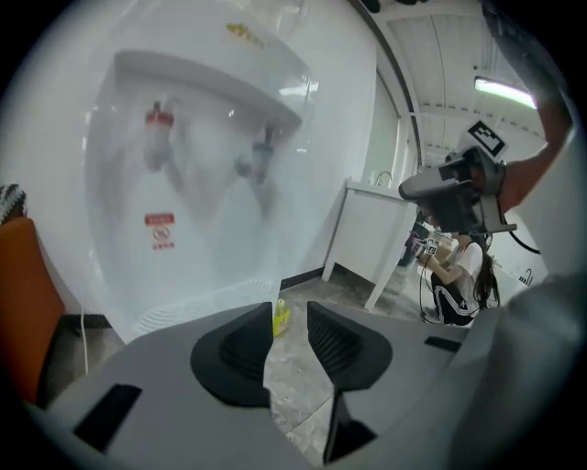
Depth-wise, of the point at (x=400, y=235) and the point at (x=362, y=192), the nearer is the point at (x=400, y=235).
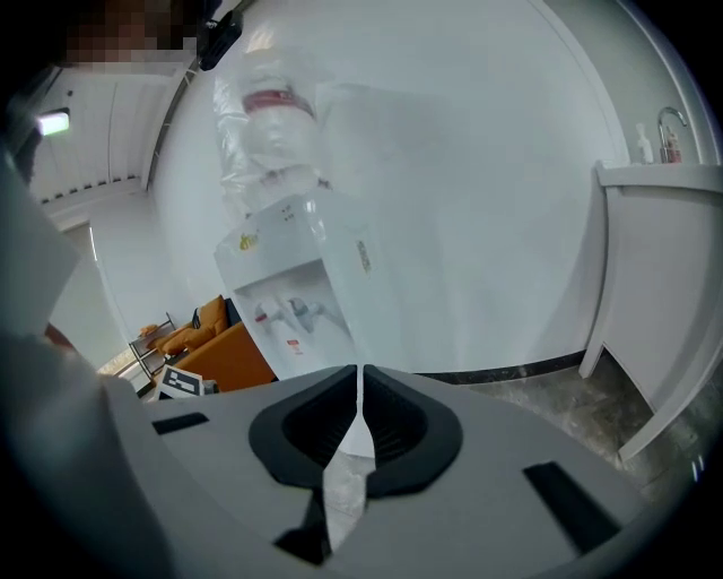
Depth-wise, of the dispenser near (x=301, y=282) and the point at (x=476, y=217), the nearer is the dispenser near (x=301, y=282).
